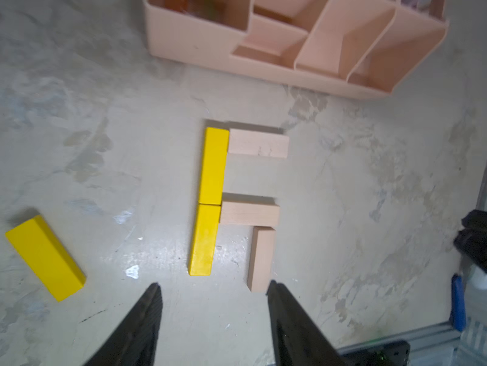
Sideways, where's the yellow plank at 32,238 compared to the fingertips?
Left 8 inches.

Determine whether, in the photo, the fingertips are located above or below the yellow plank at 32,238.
Below.

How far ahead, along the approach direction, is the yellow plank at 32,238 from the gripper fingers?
About 4 inches.

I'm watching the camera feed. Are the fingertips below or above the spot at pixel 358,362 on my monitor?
Above.

